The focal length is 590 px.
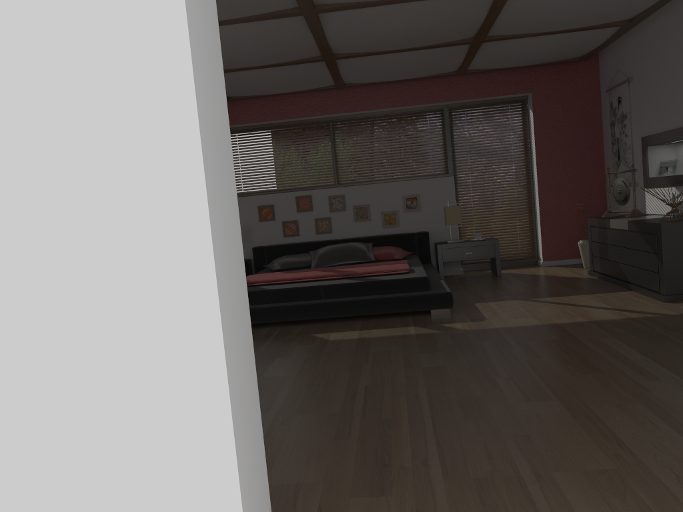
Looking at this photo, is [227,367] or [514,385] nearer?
[227,367]

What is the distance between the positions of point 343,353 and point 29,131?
3046 mm

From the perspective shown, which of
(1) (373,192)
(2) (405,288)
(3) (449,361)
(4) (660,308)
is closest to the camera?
(3) (449,361)

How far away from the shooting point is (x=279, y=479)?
214 cm

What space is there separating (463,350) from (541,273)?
3356 millimetres

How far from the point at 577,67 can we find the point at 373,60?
2786 mm

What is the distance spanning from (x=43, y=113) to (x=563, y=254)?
22.9 ft

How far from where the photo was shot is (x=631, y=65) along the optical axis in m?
6.09

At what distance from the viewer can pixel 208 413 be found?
3.41 feet

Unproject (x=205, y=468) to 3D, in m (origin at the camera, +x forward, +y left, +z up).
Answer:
(1.05, 0.24, -0.38)

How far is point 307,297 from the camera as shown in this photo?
16.7ft

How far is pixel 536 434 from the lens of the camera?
2.33 m

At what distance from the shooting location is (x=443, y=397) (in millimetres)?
2853

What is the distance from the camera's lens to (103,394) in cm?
105

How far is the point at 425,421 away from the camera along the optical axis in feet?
8.45

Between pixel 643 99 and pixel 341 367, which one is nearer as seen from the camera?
pixel 341 367

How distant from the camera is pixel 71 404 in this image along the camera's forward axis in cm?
106

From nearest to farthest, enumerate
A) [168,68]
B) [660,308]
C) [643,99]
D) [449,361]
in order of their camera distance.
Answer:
[168,68] → [449,361] → [660,308] → [643,99]

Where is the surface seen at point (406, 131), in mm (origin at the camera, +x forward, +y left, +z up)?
(7425, -816, 1570)

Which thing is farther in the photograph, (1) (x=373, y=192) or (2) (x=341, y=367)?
(1) (x=373, y=192)

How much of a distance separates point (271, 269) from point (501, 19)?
11.3ft

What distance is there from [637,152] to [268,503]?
6083 mm

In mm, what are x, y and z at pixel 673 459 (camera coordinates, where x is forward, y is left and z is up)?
(2016, -1133, -692)
